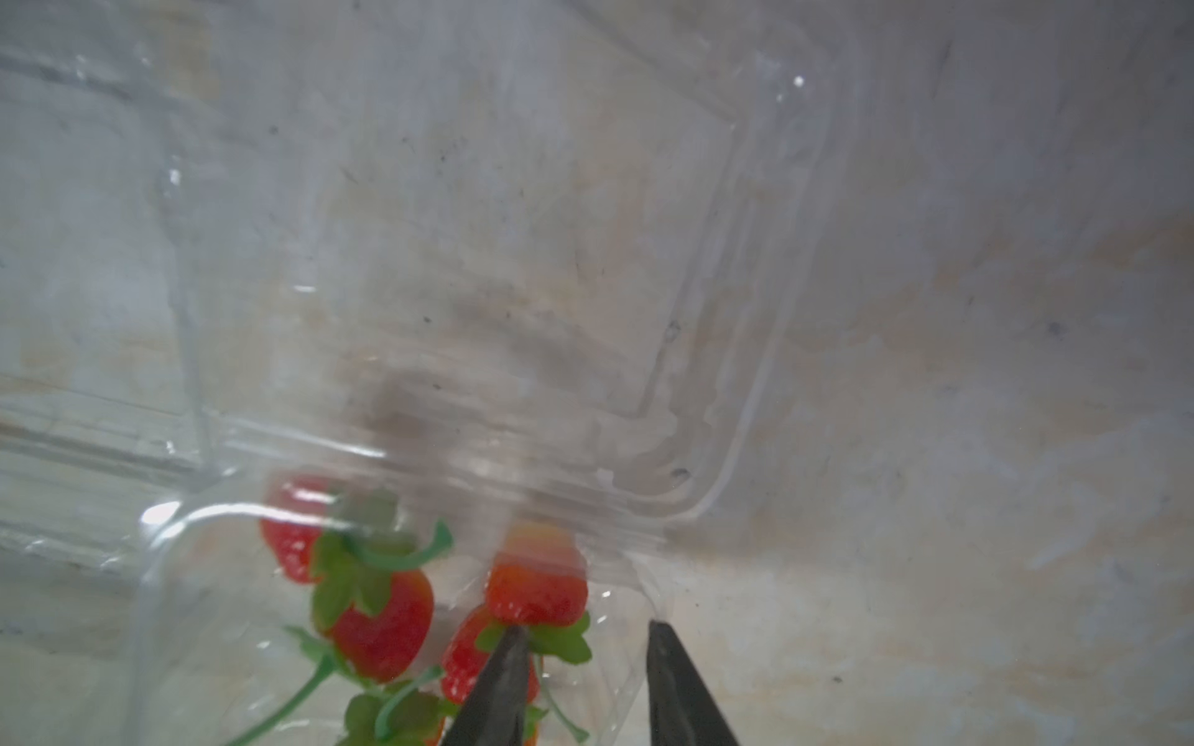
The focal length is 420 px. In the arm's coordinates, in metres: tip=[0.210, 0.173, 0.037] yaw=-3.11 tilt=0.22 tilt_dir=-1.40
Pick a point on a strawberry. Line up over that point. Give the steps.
Strawberry: at (536, 589)
Going straight down, the gripper lands at: (593, 596)
Error right in the image ≈ -0.013 m
Error up in the image ≈ 0.003 m
Image right, in the arm's axes = (cos(yaw), sin(yaw)) = (cos(-3.11), sin(-3.11)) = (-1.000, -0.032)
Image up, in the arm's axes = (-sin(yaw), cos(yaw)) = (0.032, -1.000)
Move = error right · image right + error up · image up = -0.013 · (-1.000, -0.032) + 0.003 · (0.032, -1.000) = (0.013, -0.003) m
New position = tip + move = (0.210, 0.173) + (0.013, -0.003) = (0.223, 0.170) m
Length of the move = √(0.013² + (-0.003)²) = 0.013 m
Lined up already (within 0.02 m)? 0.013 < 0.02, so yes
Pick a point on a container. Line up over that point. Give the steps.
Container: at (412, 250)
Going straight down, the gripper lands at: (593, 596)
Error right in the image ≈ -0.043 m
Error up in the image ≈ 0.077 m
Image right, in the arm's axes = (cos(yaw), sin(yaw)) = (cos(-3.11), sin(-3.11)) = (-1.000, -0.032)
Image up, in the arm's axes = (-sin(yaw), cos(yaw)) = (0.032, -1.000)
Move = error right · image right + error up · image up = -0.043 · (-1.000, -0.032) + 0.077 · (0.032, -1.000) = (0.045, -0.076) m
New position = tip + move = (0.210, 0.173) + (0.045, -0.076) = (0.255, 0.097) m
Length of the move = √(0.045² + (-0.076)²) = 0.088 m
Lined up already (within 0.02 m)? 0.088 ≥ 0.02, so no
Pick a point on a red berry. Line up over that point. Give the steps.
Red berry: at (379, 643)
Going straight down, the gripper lands at: (593, 596)
Error right in the image ≈ -0.049 m
Error up in the image ≈ -0.005 m
Image right, in the arm's axes = (cos(yaw), sin(yaw)) = (cos(-3.11), sin(-3.11)) = (-1.000, -0.032)
Image up, in the arm's axes = (-sin(yaw), cos(yaw)) = (0.032, -1.000)
Move = error right · image right + error up · image up = -0.049 · (-1.000, -0.032) + (-0.005) · (0.032, -1.000) = (0.049, 0.007) m
New position = tip + move = (0.210, 0.173) + (0.049, 0.007) = (0.259, 0.180) m
Length of the move = √(0.049² + 0.007²) = 0.049 m
Lined up already (within 0.02 m)? 0.049 ≥ 0.02, so no
